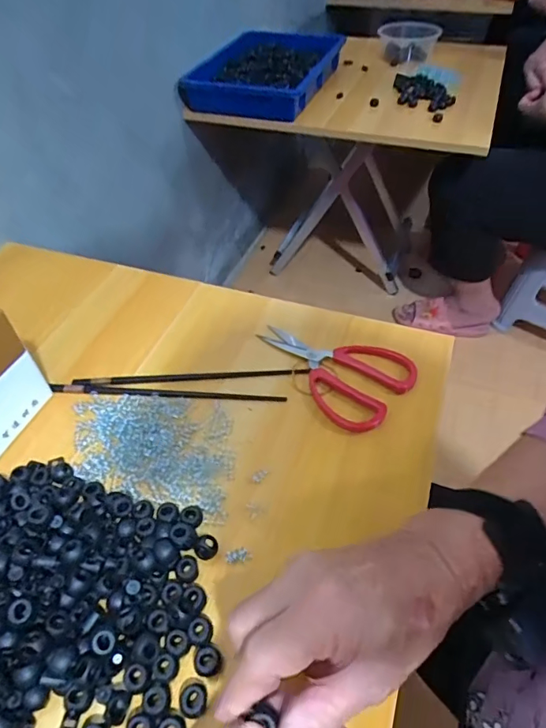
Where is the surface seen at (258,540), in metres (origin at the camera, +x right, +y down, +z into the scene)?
(-0.011, 0.137, 0.365)

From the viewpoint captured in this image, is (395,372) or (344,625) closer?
(344,625)

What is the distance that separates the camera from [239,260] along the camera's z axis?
1451mm

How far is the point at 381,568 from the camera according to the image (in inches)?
10.17

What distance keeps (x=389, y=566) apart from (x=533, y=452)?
125 millimetres

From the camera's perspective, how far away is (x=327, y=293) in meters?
1.421

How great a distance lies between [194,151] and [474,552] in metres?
0.993

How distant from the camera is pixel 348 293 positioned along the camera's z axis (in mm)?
1397

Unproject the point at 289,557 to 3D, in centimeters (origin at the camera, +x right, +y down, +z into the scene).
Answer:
(1.3, 14.8, 35.8)

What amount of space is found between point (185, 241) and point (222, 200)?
18.8 cm

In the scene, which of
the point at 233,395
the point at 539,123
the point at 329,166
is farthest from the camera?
the point at 329,166

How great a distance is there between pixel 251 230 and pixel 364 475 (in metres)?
1.196

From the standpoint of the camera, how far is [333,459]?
409mm

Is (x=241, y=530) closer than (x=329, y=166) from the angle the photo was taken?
Yes

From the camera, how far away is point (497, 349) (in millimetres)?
1204

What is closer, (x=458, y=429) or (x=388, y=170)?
(x=458, y=429)

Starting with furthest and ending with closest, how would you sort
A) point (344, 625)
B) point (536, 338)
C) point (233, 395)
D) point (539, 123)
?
1. point (536, 338)
2. point (539, 123)
3. point (233, 395)
4. point (344, 625)

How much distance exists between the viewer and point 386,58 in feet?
3.744

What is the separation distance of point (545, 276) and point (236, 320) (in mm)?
985

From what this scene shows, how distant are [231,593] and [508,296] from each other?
1.088 m

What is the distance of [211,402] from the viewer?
45.2 centimetres

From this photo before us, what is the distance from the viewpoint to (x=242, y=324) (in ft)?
1.726

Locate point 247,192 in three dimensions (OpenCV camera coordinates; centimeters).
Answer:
(-8.3, -55.9, 153.0)
